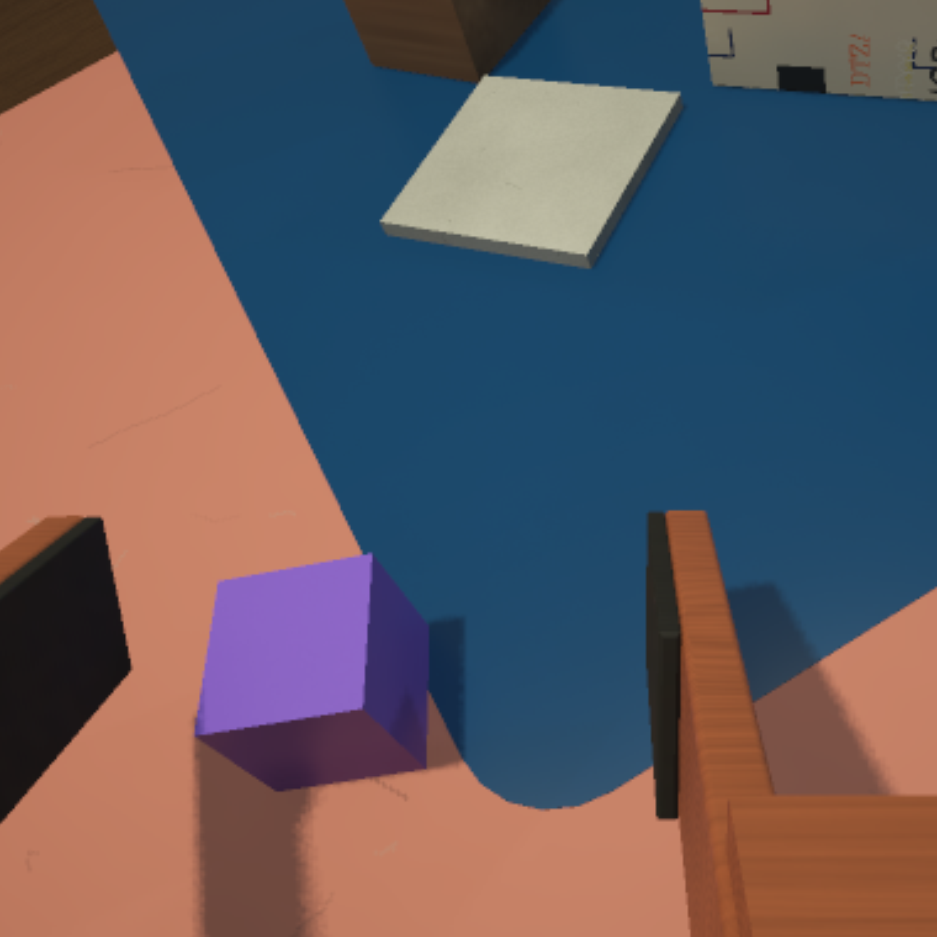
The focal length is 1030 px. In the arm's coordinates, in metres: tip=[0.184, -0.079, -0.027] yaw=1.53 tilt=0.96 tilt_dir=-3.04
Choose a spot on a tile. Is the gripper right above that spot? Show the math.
Tile: at (536, 168)
Spot straight below the gripper: (440, 663)
Gap right in the picture ≈ 0.012 m
Gap up in the picture ≈ 0.111 m
Picture right, in the arm's axes = (cos(yaw), sin(yaw)) = (cos(1.53), sin(1.53)) = (0.041, 0.999)
Picture up, in the arm's axes = (-sin(yaw), cos(yaw)) = (-0.999, 0.041)
Move = gap right × picture right + gap up × picture up = 0.012 × (0.041, 0.999) + 0.111 × (-0.999, 0.041) = (-0.110, 0.017) m
New position = tip + move = (0.184, -0.079) + (-0.110, 0.017) = (0.074, -0.062) m
Distance to move = √((-0.110)² + 0.017²) = 0.111 m
Lined up (within 0.02 m)? 0.111 ≥ 0.02, so no
